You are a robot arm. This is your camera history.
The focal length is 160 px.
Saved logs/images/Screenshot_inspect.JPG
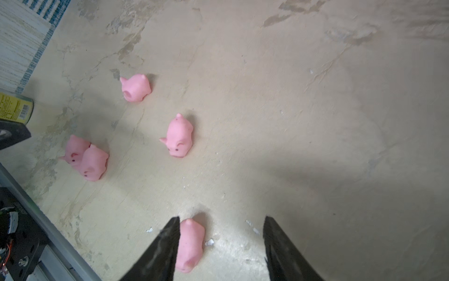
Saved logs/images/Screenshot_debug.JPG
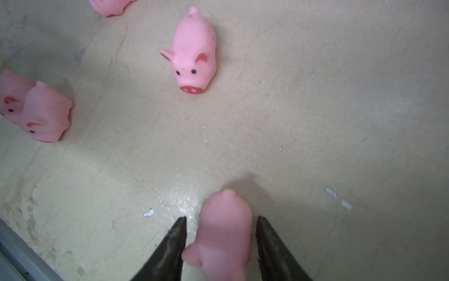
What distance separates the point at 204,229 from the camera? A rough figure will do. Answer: 84mm
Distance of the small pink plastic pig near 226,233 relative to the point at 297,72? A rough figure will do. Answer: 102mm
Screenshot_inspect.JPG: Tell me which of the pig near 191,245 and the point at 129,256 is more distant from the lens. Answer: the point at 129,256
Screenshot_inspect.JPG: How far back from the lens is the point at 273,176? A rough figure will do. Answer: 163mm
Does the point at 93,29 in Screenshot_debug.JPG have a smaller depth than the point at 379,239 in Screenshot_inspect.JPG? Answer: nope
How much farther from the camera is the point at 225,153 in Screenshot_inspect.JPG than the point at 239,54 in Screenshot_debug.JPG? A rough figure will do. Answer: 69mm
